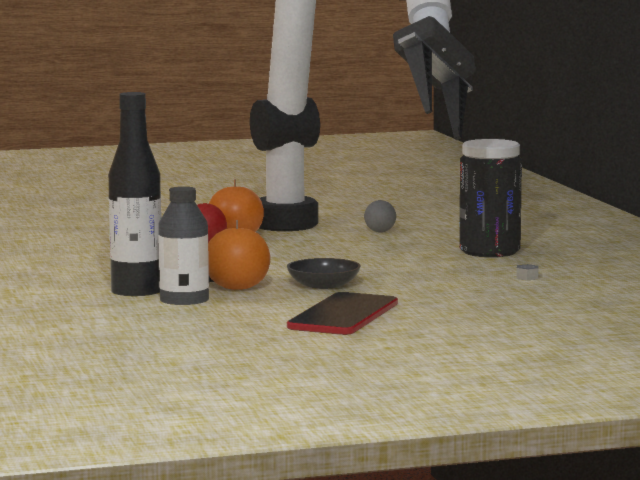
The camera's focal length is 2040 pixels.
The vector from the nut at column 527, row 272 to the phone at column 342, row 313 has a length of 0.3 m.
Of the ball at column 380, row 216 and the surface at column 130, row 125, the one farther from the camera is the ball at column 380, row 216.
Seen from the camera, the phone at column 342, row 313 lies at a depth of 2.2 m.
Measured from the camera, the nut at column 527, row 272 is 2.4 m away.
How much farther the jar at column 490, row 198 is than the surface at column 523, row 383 from the camera: 0.6 m.
